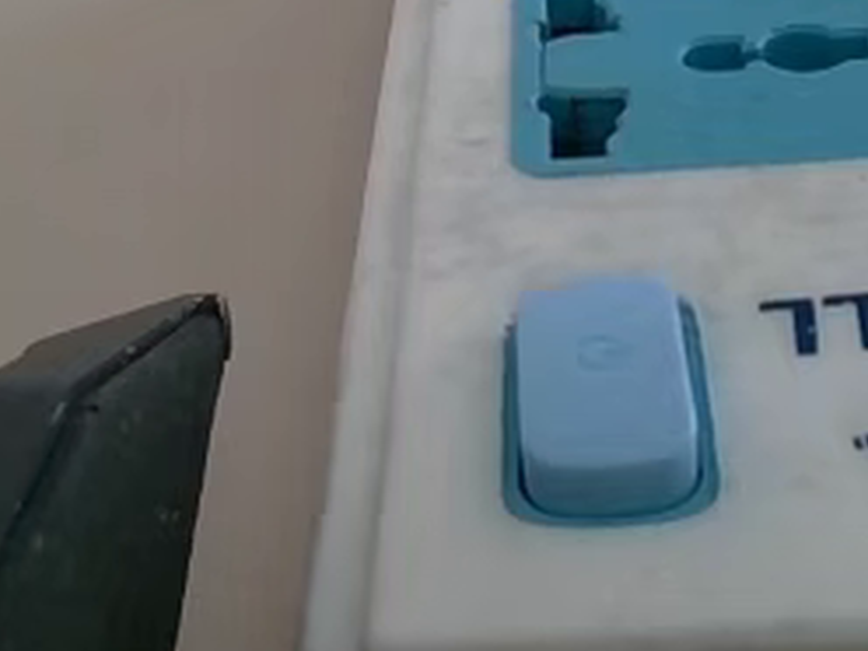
If the image is rotated 180 degrees, which side of the power strip does the blue switch end up on: left or right?
Answer:
right
In image pixel coordinates, with x growing rightward, does the blue switch have a larger x value than the power strip?
Answer:
no
